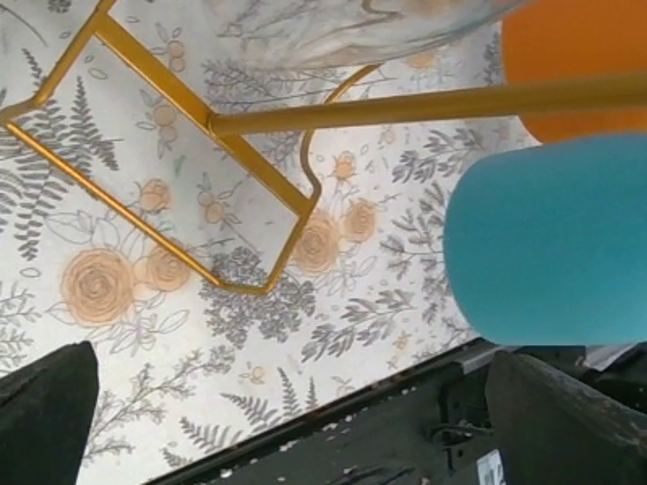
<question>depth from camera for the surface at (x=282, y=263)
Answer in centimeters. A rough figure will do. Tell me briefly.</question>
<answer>The estimated depth of the surface at (x=282, y=263) from the camera is 43 centimeters.</answer>
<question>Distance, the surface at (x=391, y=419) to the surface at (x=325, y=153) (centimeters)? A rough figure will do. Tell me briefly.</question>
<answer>Between the surface at (x=391, y=419) and the surface at (x=325, y=153), the distance is 20 centimeters.</answer>
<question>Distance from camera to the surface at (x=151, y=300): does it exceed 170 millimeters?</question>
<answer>yes</answer>
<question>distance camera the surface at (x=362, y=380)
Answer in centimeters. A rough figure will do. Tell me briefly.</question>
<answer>The distance between the lens and the surface at (x=362, y=380) is 48 centimeters.</answer>
